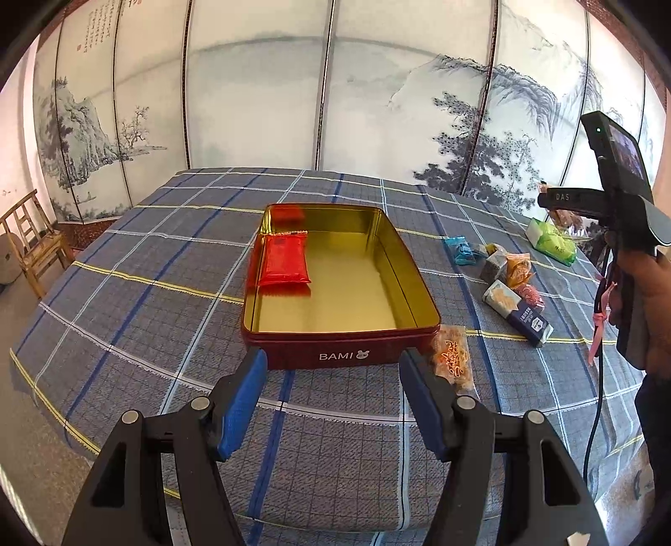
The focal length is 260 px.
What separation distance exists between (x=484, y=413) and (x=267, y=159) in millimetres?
898

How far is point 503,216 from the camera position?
60.7 cm

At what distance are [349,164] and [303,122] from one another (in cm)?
20.7

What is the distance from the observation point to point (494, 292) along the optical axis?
31.5 cm

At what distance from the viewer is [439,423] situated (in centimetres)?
6.6

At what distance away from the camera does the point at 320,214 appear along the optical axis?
385 mm

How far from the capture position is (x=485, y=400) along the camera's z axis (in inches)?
8.24

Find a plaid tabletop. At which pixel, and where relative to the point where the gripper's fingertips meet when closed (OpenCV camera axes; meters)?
(176, 269), offset (-0.217, -0.057, 0.178)

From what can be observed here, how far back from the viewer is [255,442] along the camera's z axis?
170mm

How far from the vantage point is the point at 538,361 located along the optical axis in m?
0.25

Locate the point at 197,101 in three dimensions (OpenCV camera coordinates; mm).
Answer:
(-471, -634, 627)

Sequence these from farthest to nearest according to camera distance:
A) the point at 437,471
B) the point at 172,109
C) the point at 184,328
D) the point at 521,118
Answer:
the point at 172,109 → the point at 521,118 → the point at 184,328 → the point at 437,471

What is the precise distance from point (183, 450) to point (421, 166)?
882mm

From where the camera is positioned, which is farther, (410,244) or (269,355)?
(410,244)

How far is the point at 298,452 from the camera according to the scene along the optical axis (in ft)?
0.55

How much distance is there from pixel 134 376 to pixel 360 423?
0.22 meters

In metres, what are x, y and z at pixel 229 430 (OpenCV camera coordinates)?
(-0.032, 0.044, 0.065)

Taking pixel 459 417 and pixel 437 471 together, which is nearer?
pixel 459 417
